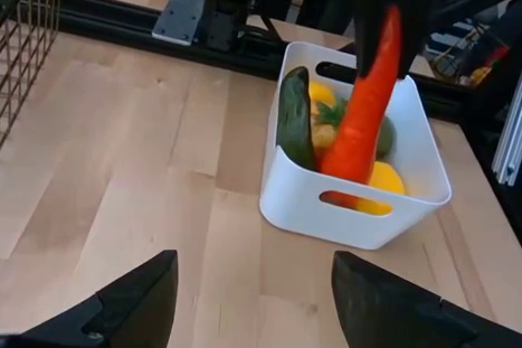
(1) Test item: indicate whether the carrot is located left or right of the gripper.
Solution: Right.
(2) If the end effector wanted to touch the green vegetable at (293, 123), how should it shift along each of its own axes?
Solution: 5.1 cm to the right / 1.6 cm up / 20.5 cm forward.
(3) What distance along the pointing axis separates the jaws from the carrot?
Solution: 17.1 cm.
